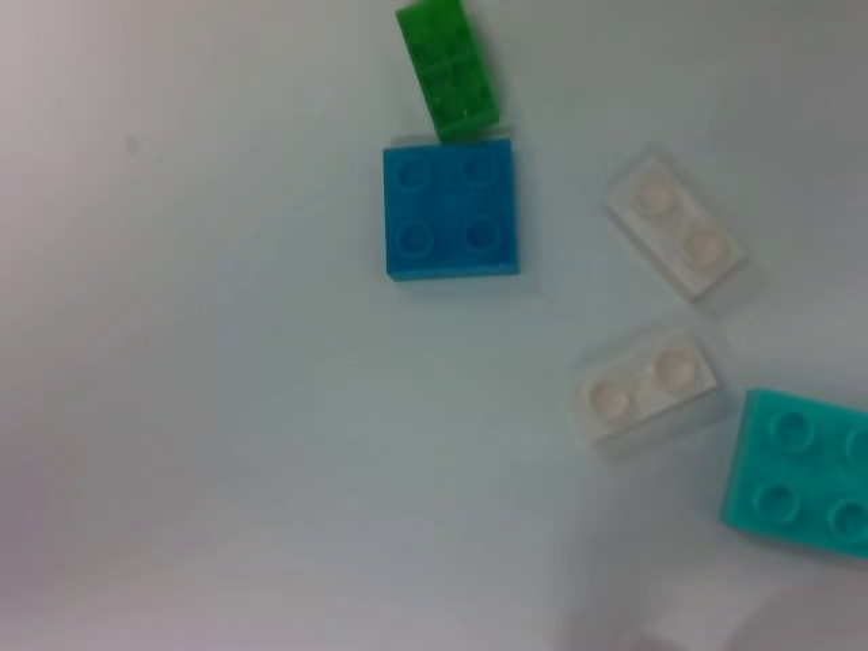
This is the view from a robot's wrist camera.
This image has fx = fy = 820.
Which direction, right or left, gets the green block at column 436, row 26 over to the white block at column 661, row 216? Right.
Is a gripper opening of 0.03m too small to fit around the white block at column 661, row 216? Nope.
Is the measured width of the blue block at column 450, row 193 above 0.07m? Nope.
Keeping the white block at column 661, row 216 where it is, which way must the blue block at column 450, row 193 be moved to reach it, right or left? Right.
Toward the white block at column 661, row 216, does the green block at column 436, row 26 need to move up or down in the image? Down.
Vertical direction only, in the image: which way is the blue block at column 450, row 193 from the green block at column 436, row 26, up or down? Down.
